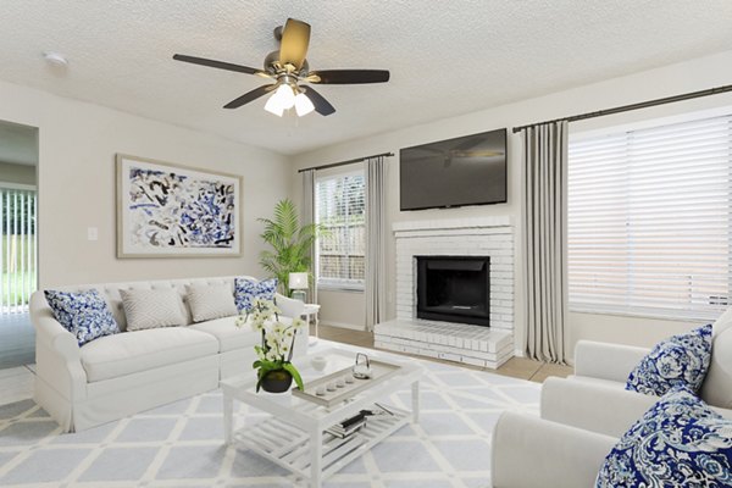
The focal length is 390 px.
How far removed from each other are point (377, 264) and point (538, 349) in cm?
211

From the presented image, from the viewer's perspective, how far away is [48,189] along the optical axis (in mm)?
3725

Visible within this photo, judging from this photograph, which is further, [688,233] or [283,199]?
[283,199]

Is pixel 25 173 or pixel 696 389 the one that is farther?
pixel 25 173

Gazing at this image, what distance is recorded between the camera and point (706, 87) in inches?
121

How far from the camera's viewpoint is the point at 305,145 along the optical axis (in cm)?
564

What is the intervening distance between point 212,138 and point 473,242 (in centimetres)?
353

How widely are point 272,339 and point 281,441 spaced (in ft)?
1.98

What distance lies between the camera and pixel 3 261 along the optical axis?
6.20 meters

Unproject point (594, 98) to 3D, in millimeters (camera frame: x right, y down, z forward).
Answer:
(2087, -1330, 3574)

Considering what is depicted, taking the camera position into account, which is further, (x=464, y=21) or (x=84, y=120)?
(x=84, y=120)

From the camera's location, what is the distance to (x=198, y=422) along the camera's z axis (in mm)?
2473

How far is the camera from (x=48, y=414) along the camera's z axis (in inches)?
102

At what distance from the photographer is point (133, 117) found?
4.32 metres

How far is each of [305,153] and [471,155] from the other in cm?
274

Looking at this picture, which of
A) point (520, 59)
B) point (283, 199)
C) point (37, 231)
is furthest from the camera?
point (283, 199)

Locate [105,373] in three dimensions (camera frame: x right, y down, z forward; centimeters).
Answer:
(-163, 82, 246)

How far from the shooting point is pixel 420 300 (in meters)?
4.70

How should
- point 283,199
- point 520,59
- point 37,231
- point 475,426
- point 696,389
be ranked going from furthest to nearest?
point 283,199, point 37,231, point 520,59, point 475,426, point 696,389

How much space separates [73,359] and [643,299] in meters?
4.45

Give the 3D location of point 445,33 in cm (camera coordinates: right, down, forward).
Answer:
(55, -145, 270)

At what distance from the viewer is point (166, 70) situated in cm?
324

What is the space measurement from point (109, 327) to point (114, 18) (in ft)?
6.97
